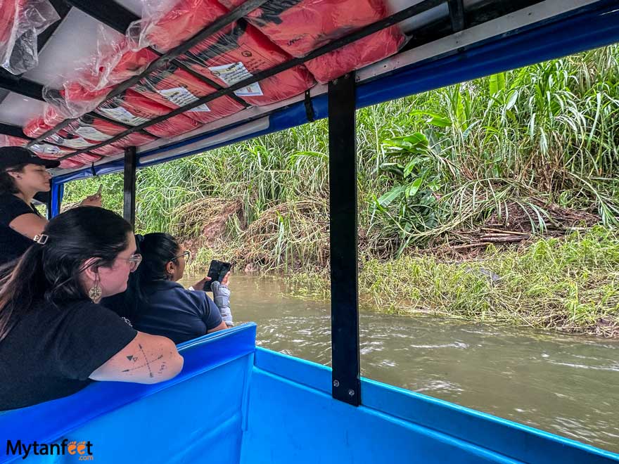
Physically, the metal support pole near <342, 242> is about 1.3 m in length.
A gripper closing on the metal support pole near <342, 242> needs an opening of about 0.1 m.
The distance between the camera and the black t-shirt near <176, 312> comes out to 1.7 m.
